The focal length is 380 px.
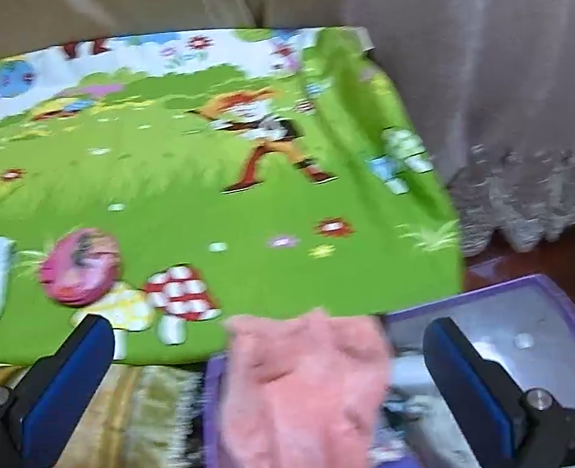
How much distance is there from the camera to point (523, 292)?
0.30 meters

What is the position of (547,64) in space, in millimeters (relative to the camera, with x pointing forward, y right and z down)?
(603, 562, -346)

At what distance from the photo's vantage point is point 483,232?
969mm

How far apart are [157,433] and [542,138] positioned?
958mm

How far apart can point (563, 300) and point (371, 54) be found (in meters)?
0.36

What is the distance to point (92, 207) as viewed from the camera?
34.9 centimetres

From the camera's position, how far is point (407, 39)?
1.983ft

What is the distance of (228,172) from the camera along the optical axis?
15.78 inches

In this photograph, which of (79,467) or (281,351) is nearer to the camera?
(79,467)

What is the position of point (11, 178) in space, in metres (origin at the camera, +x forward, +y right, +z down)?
(0.380, -0.347, -0.065)

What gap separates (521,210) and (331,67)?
0.77m

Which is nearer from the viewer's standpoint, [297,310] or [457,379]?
[457,379]

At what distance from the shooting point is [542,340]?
0.982 ft

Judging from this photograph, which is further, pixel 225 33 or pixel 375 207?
pixel 225 33

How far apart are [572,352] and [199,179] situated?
0.41 metres

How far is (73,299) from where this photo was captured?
0.842ft

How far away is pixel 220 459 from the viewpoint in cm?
19.7

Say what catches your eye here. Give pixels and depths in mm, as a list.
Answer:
- purple box (570, 316): 266 mm
- dark wood floor (565, 267): 1116 mm
- pink fuzzy cloth (301, 415): 213 mm
